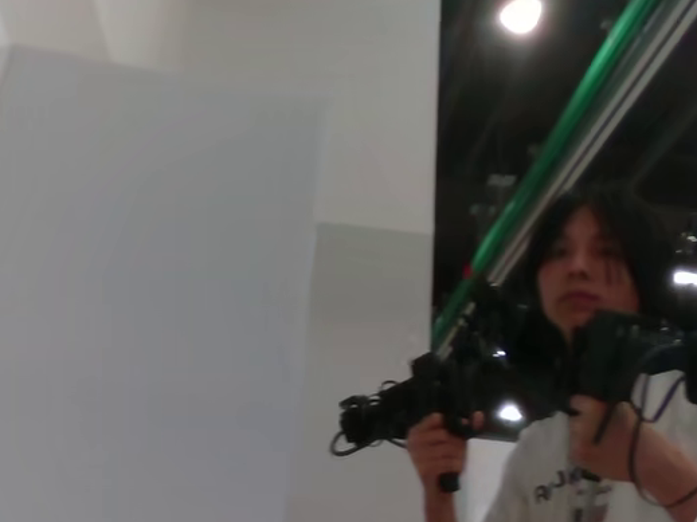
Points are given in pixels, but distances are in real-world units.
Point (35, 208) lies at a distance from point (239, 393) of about 30.0cm.
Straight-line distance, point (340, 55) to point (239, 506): 160.7cm.
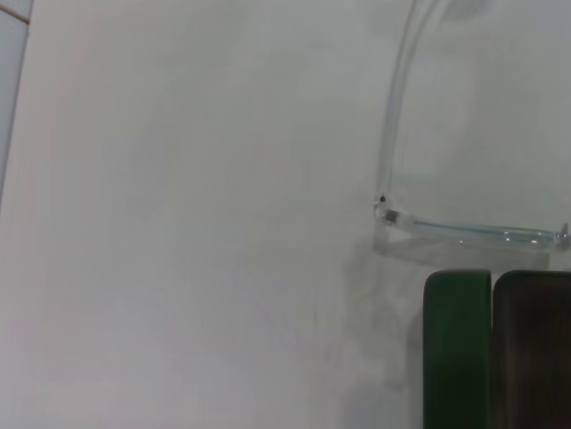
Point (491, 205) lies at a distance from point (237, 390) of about 14.6cm.
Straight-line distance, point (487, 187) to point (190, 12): 20.1cm.
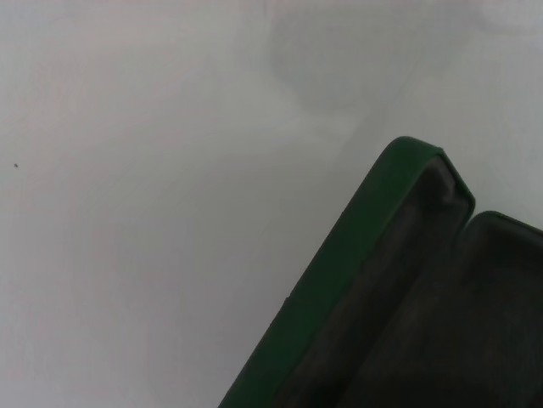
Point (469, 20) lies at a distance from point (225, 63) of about 12.4cm.
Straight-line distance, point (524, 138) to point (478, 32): 5.5cm.
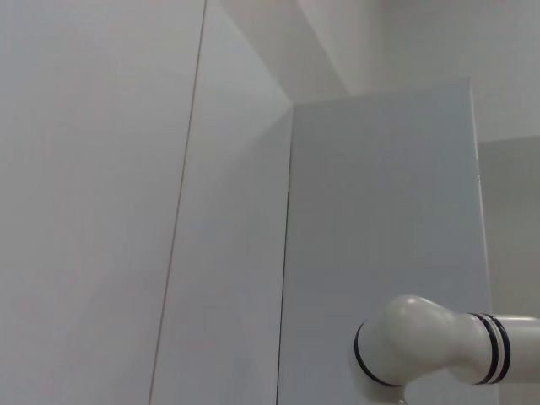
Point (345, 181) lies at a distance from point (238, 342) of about 42.3cm.
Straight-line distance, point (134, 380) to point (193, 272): 18.5cm.
